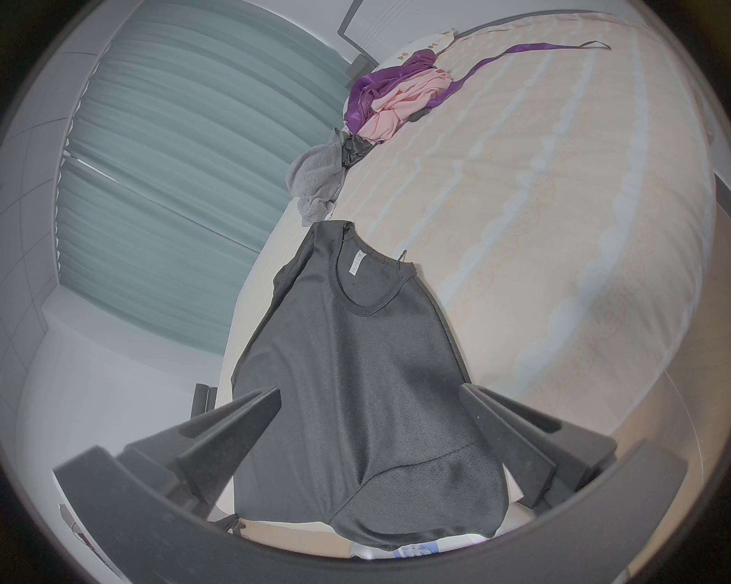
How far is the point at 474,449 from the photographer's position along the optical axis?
80mm

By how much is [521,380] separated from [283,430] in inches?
11.33

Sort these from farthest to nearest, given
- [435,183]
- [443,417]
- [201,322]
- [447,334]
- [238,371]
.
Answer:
[201,322] → [238,371] → [435,183] → [447,334] → [443,417]

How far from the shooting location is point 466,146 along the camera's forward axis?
179 mm

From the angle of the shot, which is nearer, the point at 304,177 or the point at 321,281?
the point at 321,281

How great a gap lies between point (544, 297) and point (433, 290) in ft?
0.262

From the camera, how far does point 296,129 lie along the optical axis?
1.158 metres

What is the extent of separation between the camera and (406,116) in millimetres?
312

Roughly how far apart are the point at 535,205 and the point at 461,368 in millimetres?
125

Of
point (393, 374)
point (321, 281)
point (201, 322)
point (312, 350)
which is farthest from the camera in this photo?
point (201, 322)

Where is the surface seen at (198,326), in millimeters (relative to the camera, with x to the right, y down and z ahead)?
(-1901, 395, 1839)

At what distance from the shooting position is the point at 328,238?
1.069 ft

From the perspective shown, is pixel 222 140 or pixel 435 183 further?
pixel 222 140

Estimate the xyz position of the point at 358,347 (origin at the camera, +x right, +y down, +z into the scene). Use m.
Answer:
(-0.005, 0.054, 0.186)

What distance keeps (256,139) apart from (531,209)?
170.1 cm

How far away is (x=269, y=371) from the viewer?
336 millimetres

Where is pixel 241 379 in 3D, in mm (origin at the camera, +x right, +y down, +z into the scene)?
(-341, 244, 468)

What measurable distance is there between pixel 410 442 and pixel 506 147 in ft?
0.858

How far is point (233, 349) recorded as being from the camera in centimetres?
75.7

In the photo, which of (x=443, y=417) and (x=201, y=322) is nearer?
(x=443, y=417)

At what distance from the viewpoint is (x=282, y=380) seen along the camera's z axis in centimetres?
28.2

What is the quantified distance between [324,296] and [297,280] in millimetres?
143

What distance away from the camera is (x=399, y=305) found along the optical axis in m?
0.169
